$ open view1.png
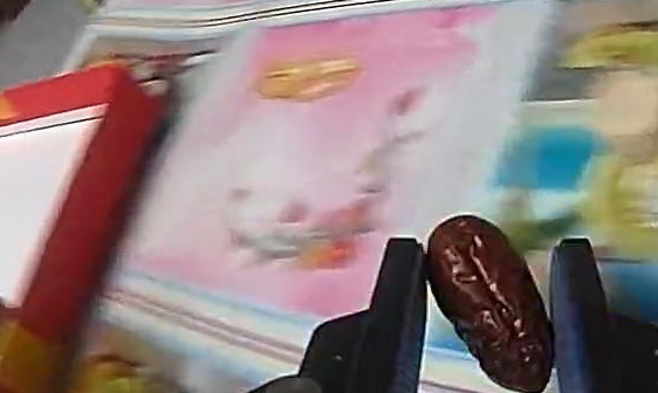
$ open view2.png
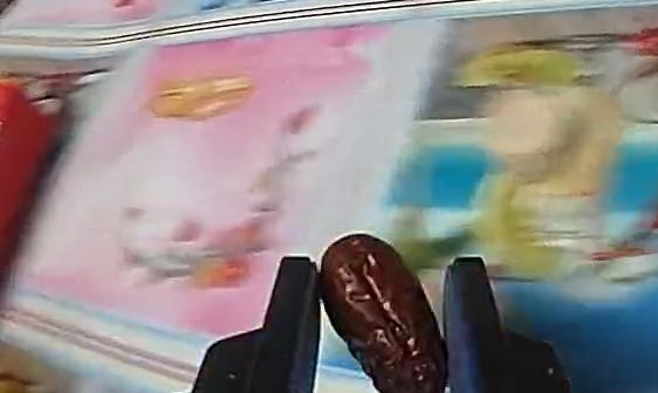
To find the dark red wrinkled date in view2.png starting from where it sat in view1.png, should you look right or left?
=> left
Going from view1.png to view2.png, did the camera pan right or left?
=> right
